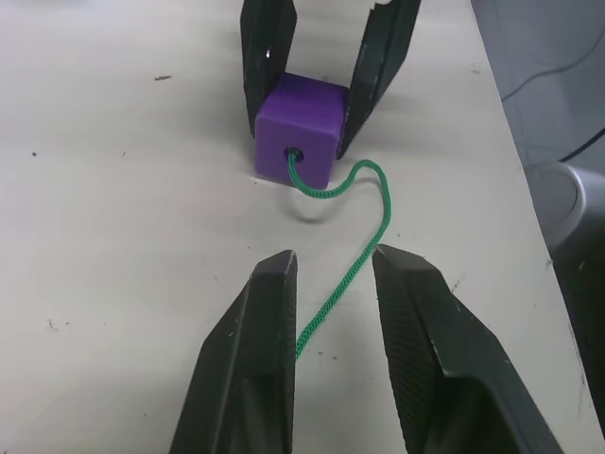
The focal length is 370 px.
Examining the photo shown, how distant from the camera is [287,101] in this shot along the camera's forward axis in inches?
5.51

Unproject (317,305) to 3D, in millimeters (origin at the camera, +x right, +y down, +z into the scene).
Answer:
(5, 29, 134)

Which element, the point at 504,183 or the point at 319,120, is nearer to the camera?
the point at 319,120

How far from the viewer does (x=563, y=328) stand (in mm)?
135

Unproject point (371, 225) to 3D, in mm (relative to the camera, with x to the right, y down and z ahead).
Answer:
(28, 0, 154)

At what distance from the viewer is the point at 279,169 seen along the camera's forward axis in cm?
15.3

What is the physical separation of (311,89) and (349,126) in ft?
0.07

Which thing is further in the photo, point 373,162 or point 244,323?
point 373,162

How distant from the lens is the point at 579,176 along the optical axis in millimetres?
325

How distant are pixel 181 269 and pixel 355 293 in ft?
0.21

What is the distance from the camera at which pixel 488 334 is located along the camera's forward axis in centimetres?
6.4

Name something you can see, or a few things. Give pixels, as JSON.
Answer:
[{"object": "tabletop", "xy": [113, 237]}, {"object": "green lace", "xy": [348, 276]}]

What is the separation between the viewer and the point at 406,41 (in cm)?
12.8

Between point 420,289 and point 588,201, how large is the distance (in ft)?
1.07

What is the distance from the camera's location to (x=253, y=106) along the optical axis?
14.4 centimetres

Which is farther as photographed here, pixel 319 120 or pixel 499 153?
pixel 499 153

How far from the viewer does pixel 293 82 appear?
147mm

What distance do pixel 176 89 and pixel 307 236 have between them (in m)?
0.10
